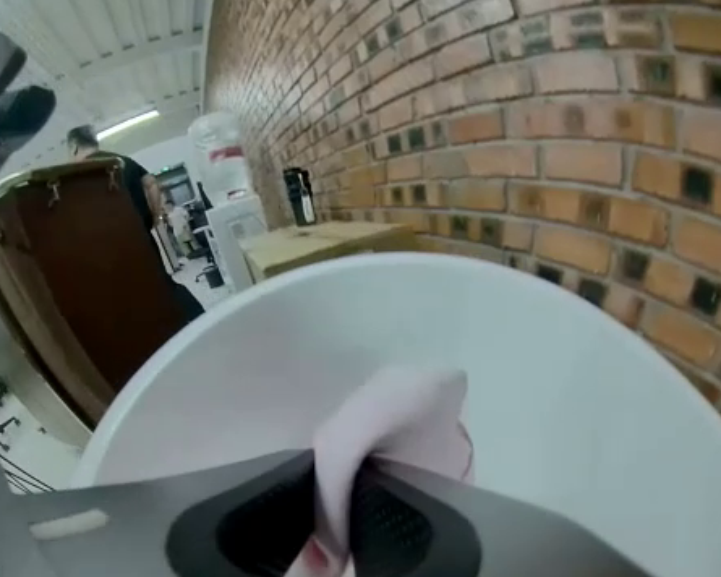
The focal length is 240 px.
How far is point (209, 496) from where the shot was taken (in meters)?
0.047

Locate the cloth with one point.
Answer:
[404, 414]

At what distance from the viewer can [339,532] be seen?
2.90 inches

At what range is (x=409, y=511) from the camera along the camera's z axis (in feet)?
0.180

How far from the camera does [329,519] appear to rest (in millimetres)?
75

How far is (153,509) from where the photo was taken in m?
0.034

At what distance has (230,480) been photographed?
0.192ft

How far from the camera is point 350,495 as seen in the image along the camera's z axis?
3.03 inches

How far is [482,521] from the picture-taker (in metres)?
0.046
